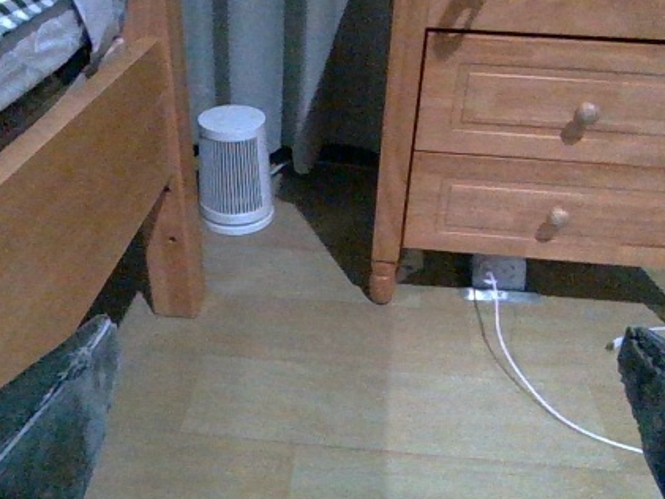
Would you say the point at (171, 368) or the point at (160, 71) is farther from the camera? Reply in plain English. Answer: That's the point at (171, 368).
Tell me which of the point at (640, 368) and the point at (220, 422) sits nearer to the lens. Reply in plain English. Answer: It looks like the point at (640, 368) is nearer.
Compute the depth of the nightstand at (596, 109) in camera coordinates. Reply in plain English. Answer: Maybe 71.0 cm.
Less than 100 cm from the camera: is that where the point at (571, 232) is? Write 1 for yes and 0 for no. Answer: 1
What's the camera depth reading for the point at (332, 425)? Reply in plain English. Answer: Roughly 74.1 cm from the viewpoint.
